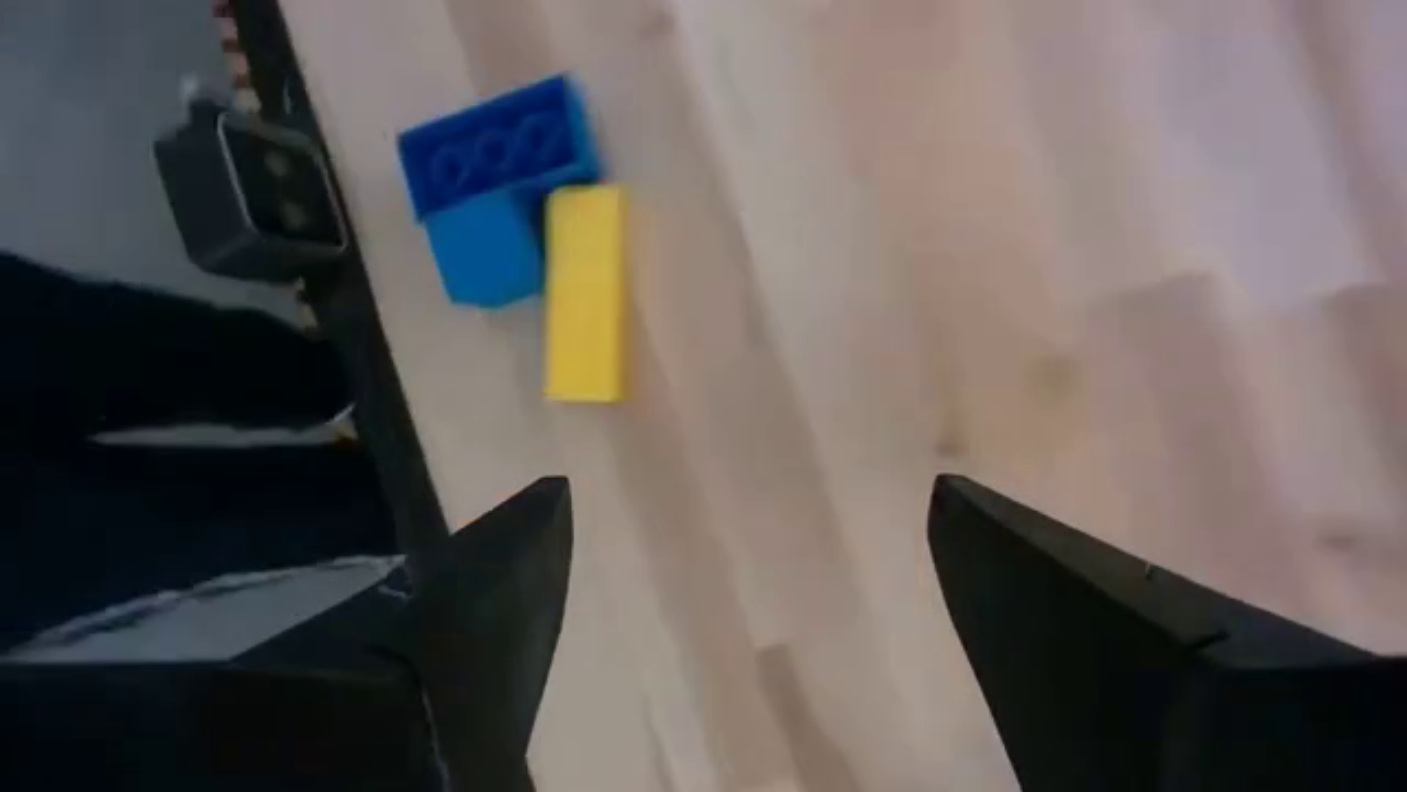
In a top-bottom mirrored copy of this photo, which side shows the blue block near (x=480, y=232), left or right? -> left
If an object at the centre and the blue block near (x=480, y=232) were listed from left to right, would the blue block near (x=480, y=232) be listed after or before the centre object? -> before
